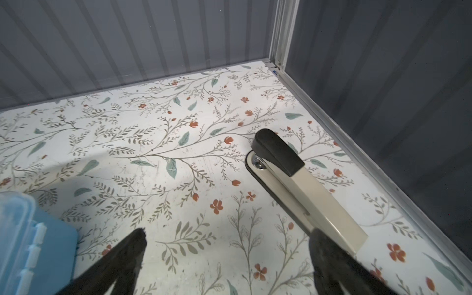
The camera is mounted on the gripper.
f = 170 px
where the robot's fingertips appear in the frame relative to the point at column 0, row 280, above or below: Above
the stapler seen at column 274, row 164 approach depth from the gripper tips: 9.8 centimeters
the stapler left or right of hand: Right
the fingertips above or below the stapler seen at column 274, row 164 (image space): Below
